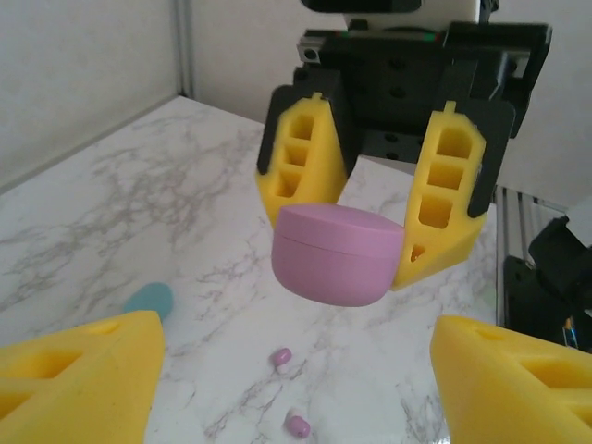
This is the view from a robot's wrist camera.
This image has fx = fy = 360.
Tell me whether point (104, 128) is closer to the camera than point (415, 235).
No
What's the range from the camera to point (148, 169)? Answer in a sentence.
I'd estimate 608 millimetres.
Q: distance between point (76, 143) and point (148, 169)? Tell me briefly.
Roughly 157 millimetres in a straight line.
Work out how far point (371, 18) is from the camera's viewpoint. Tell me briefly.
Roughly 149 millimetres.
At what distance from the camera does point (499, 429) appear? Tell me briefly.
Somewhere near 60 millimetres.
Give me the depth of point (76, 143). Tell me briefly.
Depth: 641 millimetres.
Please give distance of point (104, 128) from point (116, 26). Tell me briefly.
approx 182 millimetres
